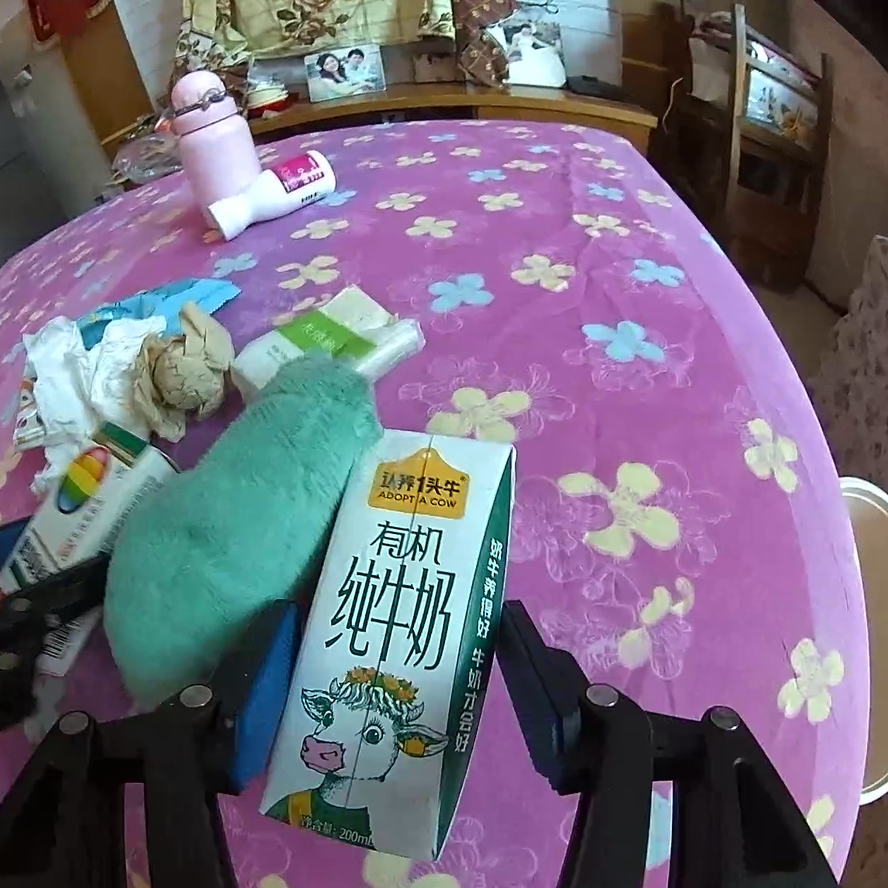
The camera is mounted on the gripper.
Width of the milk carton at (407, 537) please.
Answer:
4.6cm.
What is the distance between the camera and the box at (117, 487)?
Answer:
14.5cm.
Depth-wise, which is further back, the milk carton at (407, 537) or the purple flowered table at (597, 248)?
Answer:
The purple flowered table.
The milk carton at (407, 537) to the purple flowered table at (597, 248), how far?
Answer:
26.4cm.
